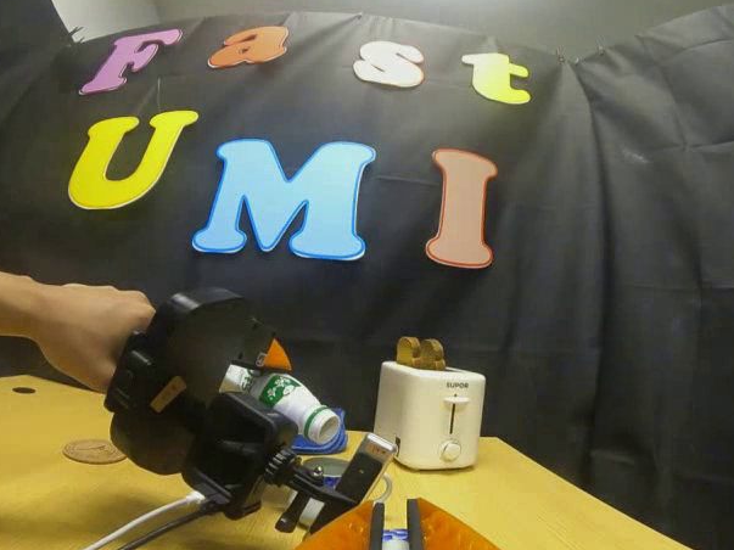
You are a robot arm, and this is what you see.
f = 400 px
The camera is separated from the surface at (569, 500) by 14 in.
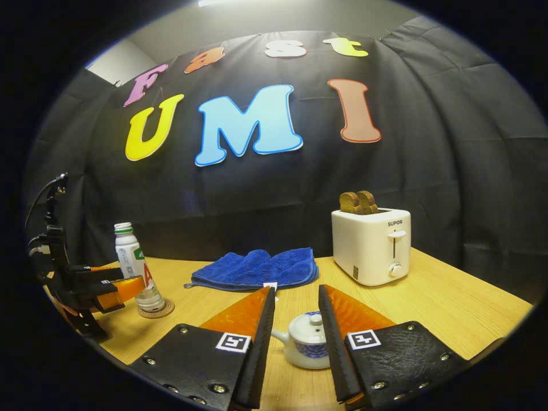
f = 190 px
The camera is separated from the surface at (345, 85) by 20 in.
